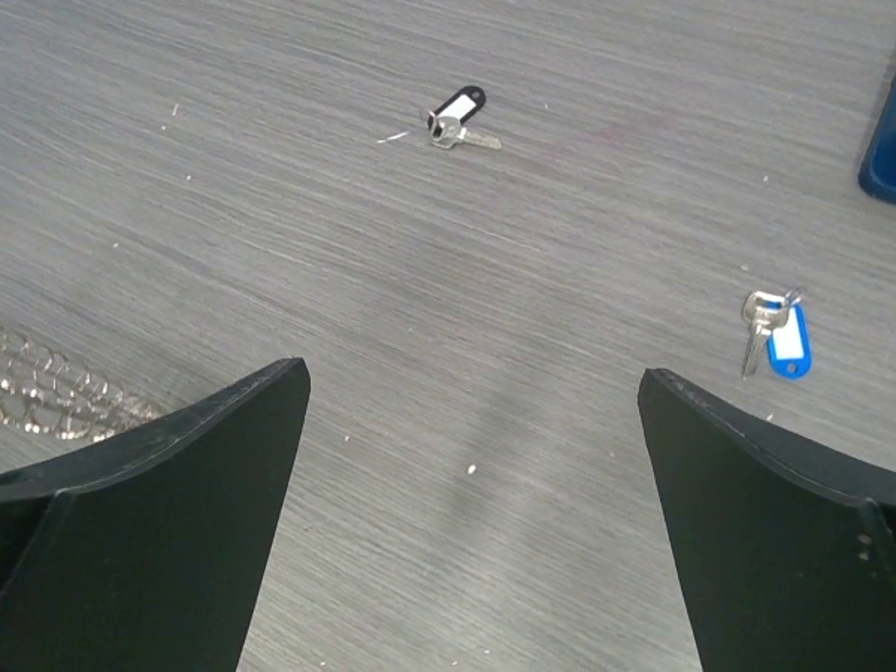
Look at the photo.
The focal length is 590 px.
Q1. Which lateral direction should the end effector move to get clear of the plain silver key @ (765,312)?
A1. Left.

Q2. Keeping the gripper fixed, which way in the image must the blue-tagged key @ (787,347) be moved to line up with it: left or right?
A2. Left.

